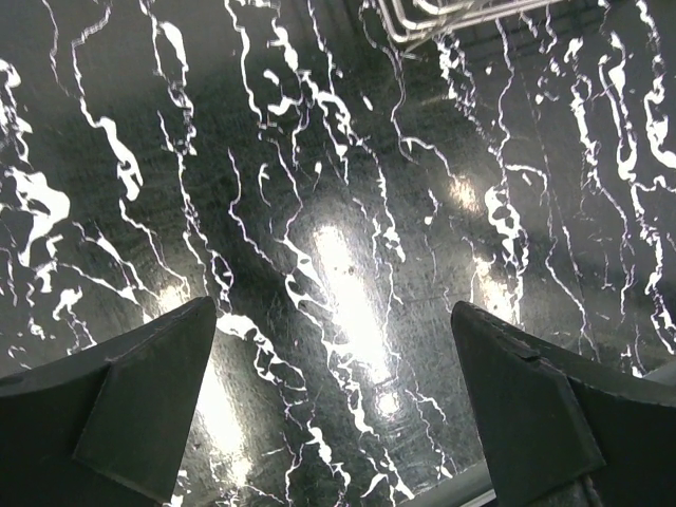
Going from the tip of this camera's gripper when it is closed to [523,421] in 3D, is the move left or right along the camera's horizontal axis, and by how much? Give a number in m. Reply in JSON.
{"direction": "right", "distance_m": 0.044}

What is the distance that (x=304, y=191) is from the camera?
0.286 m

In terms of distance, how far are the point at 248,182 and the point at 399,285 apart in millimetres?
130

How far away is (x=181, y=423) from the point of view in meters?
0.118

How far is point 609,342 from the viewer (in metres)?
0.350

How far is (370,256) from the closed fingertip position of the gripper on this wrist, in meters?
0.152

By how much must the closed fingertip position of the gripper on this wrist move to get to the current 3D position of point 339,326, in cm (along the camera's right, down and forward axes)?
(0.2, 3.0, 14.6)

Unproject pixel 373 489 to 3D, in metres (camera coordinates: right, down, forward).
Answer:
(0.025, 0.173, 0.305)

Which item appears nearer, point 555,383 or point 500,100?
point 555,383

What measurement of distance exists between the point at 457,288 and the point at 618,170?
0.178 meters

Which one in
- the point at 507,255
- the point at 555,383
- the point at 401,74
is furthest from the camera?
the point at 507,255

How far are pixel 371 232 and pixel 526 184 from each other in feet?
0.443

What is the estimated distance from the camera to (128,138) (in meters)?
0.259

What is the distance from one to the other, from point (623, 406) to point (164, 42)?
0.986ft

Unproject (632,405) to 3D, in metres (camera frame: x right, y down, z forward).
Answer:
(0.043, 0.022, 0.060)

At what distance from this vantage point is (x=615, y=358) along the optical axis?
35.1 cm

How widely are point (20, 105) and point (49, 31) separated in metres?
0.048

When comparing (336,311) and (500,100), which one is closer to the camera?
(336,311)

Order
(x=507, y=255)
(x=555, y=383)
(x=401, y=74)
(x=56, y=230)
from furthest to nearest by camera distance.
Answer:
(x=507, y=255), (x=401, y=74), (x=56, y=230), (x=555, y=383)

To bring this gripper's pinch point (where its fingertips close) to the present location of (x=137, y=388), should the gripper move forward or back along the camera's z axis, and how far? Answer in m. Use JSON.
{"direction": "back", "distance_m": 0.057}

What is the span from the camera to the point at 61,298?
0.254 meters

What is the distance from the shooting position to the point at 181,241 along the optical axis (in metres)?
0.269

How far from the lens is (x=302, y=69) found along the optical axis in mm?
283

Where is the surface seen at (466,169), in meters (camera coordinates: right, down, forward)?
(0.097, -0.067, 0.313)

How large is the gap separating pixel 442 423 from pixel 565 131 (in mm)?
254

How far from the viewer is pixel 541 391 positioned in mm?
86

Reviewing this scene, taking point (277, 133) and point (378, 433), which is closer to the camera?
point (277, 133)
